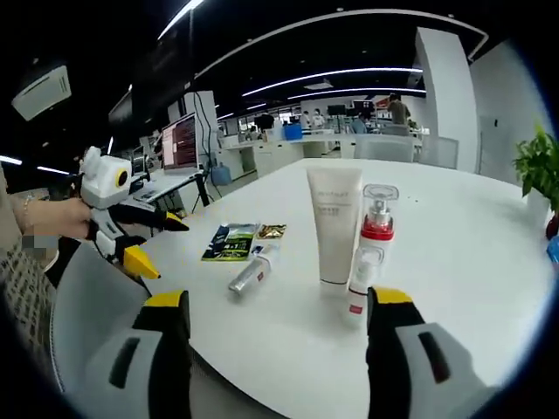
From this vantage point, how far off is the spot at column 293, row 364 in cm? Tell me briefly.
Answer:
Estimated at 15.8 cm.
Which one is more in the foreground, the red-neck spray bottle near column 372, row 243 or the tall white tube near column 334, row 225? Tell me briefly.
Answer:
The red-neck spray bottle is closer to the camera.
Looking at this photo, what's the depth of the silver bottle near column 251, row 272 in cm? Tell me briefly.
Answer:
About 28.6 cm.
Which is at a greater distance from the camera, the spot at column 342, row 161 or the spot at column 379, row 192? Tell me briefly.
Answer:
The farther one is the spot at column 342, row 161.
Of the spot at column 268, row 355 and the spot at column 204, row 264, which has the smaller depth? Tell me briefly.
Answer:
The closer one is the spot at column 268, row 355.
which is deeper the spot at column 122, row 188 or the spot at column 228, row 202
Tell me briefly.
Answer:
The spot at column 228, row 202 is further.
